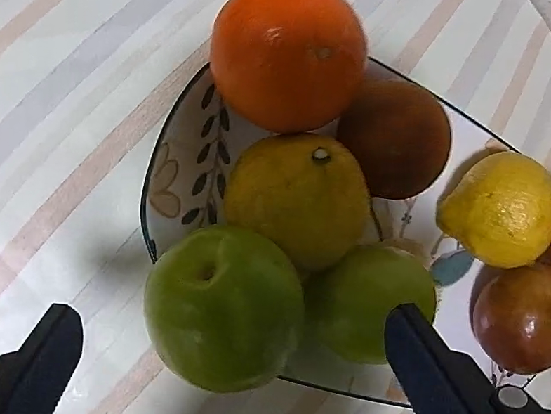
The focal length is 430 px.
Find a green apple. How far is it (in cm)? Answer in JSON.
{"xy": [225, 308], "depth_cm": 12.1}
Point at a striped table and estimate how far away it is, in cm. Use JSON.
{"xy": [4, 76], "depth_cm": 18.9}
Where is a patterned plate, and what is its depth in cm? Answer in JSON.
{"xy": [183, 140], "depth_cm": 18.2}
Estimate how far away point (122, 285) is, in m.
0.192
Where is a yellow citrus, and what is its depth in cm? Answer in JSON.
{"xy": [299, 199], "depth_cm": 14.9}
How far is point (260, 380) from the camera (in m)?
0.132
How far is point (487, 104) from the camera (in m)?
0.252
